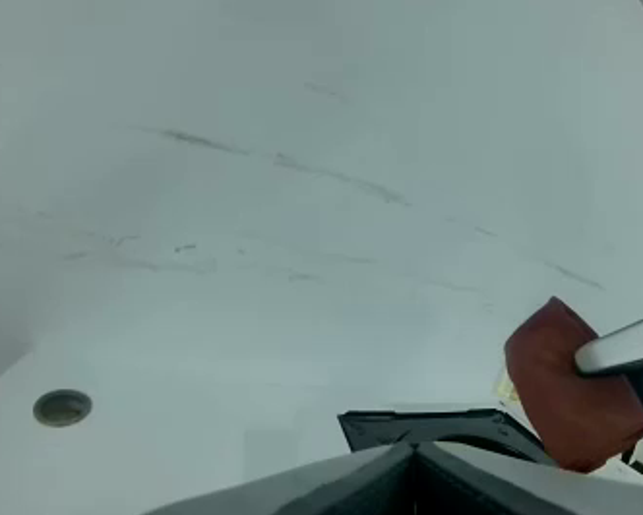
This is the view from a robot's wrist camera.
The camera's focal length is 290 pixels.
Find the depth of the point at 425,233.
Approx. 44.4 cm.
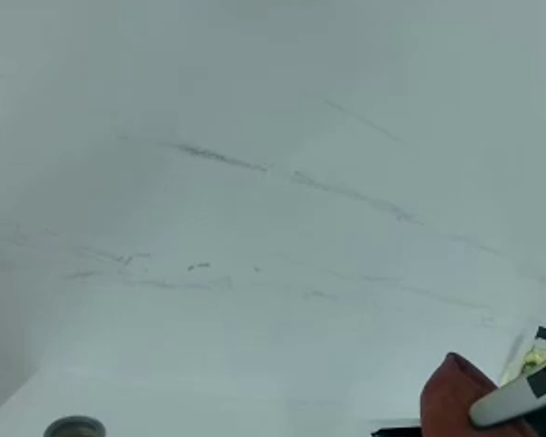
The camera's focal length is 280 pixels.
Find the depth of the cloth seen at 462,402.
Approx. 16.7 cm.
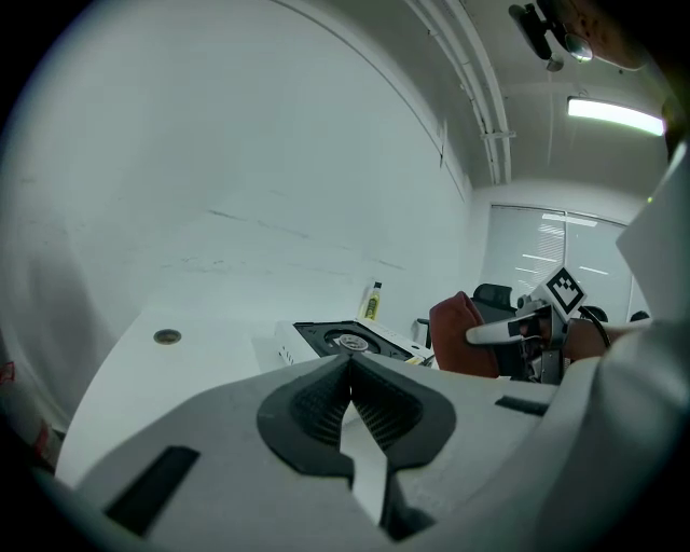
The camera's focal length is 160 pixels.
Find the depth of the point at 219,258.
Approx. 39.3 cm.
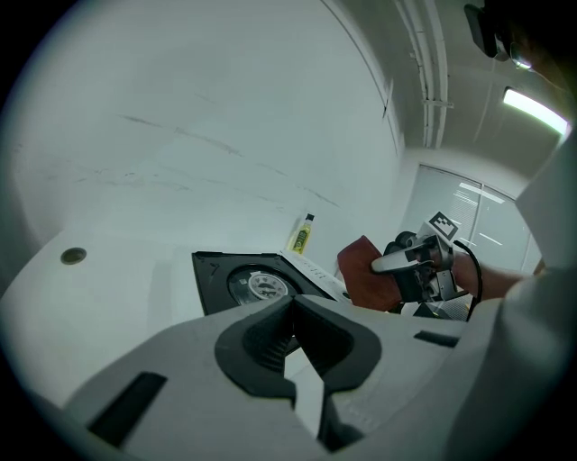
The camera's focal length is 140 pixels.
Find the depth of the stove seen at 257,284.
Approx. 21.4 cm.
